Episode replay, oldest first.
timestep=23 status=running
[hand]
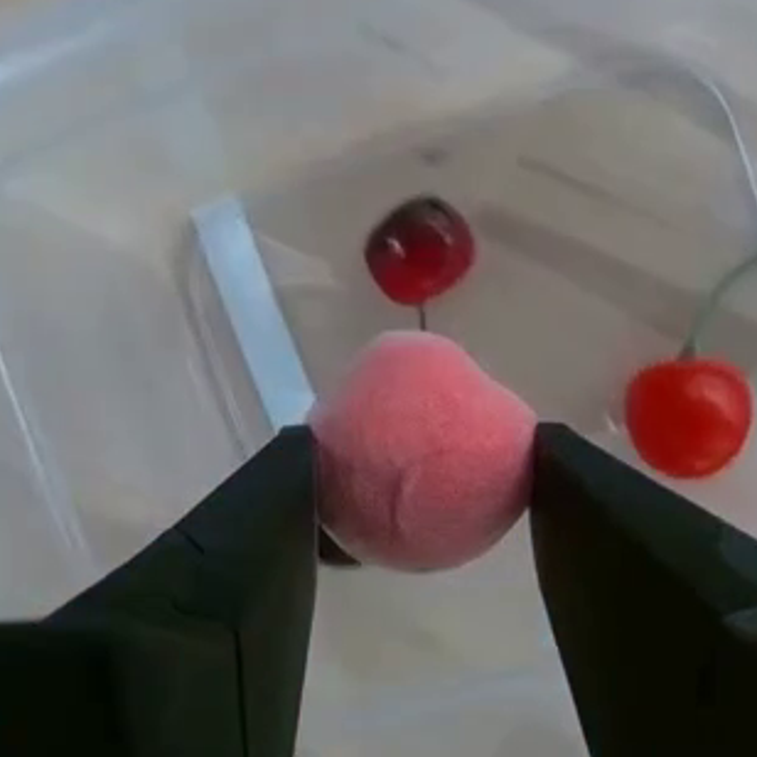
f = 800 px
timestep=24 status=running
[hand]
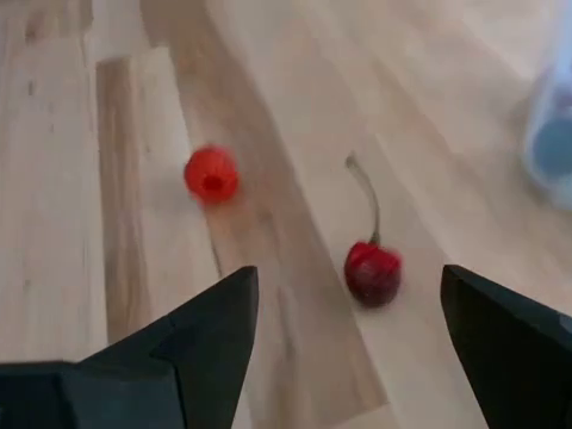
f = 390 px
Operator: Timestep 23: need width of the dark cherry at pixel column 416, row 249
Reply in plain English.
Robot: The breadth of the dark cherry at pixel column 416, row 249 is about 0.024 m.
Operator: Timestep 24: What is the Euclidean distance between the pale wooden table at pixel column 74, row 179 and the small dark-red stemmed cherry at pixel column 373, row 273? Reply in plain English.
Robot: A straight line from the pale wooden table at pixel column 74, row 179 to the small dark-red stemmed cherry at pixel column 373, row 273 would be 0.148 m long.
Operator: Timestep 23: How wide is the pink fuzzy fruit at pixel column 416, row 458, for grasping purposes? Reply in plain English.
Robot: In reality, the pink fuzzy fruit at pixel column 416, row 458 is 0.027 m wide.
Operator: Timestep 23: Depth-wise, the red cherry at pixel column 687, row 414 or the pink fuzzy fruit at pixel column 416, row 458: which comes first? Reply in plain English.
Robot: Between the pink fuzzy fruit at pixel column 416, row 458 and the red cherry at pixel column 687, row 414, the nearer to the camera turns out to be the pink fuzzy fruit.
